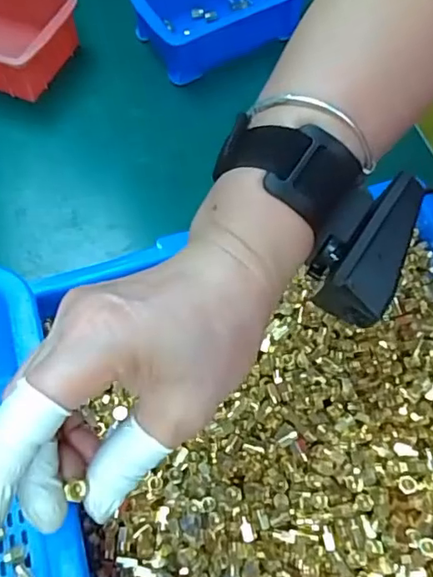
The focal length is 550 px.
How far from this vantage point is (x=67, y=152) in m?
0.453

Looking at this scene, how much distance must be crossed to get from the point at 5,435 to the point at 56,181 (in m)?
0.305

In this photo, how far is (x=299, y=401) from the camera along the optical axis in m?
0.335

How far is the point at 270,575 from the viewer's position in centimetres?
29.3

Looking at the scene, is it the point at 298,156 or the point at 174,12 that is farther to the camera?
the point at 174,12

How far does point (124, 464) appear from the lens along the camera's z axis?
20.9 centimetres

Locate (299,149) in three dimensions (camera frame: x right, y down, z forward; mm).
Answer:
(33, -56, 222)

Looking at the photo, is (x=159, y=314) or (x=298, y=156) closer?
(x=159, y=314)

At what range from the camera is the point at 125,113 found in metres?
0.480

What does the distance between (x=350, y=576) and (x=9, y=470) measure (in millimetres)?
200

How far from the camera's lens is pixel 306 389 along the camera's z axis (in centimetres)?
33.8

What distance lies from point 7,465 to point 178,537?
15.9 centimetres

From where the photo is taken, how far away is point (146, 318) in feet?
0.629

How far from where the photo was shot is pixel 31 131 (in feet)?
1.522

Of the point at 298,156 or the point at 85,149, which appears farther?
the point at 85,149

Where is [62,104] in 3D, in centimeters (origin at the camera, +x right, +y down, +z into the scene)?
(-14.1, -16.8, 47.8)

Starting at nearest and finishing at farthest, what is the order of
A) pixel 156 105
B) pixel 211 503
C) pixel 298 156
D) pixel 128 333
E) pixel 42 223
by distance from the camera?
1. pixel 128 333
2. pixel 298 156
3. pixel 211 503
4. pixel 42 223
5. pixel 156 105

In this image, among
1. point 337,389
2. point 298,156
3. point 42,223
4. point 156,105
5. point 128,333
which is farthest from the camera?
point 156,105

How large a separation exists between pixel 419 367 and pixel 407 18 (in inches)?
8.03

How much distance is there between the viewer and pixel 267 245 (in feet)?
0.716

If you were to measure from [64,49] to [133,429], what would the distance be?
418 millimetres

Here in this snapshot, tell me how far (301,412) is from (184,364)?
15.1cm

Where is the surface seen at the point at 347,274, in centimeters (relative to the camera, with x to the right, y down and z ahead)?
(5.4, -0.6, 23.8)
